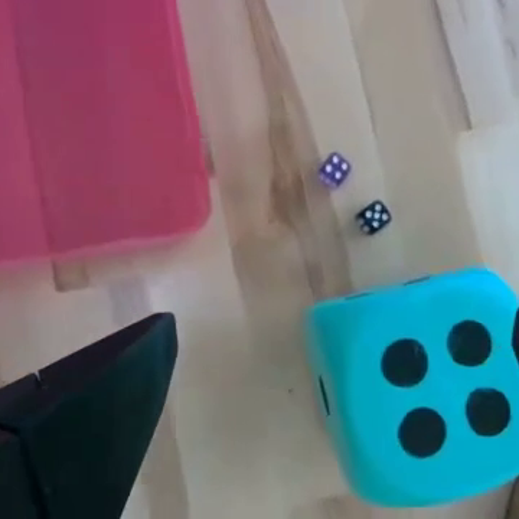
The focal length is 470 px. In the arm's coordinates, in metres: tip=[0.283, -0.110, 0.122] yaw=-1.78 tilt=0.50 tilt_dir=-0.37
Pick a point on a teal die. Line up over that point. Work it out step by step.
Teal die: at (437, 430)
Spot straight below the gripper: (325, 330)
Offset right in the image ≈ 0.039 m
Offset up in the image ≈ -0.035 m
Image right, in the arm's axes = (cos(yaw), sin(yaw)) = (cos(-1.78), sin(-1.78)) = (-0.208, -0.978)
Image up, in the arm's axes = (-sin(yaw), cos(yaw)) = (0.978, -0.208)
Move = offset right × image right + offset up × image up = 0.039 × (-0.208, -0.978) + (-0.035) × (0.978, -0.208) = (-0.042, -0.031) m
Goal = tip + move = (0.283, -0.110) + (-0.042, -0.031) = (0.241, -0.141) m
Distance to move = √((-0.042)² + (-0.031)²) = 0.052 m
Lined up to begin with (within 0.02 m)? 0.052 ≥ 0.02, so no
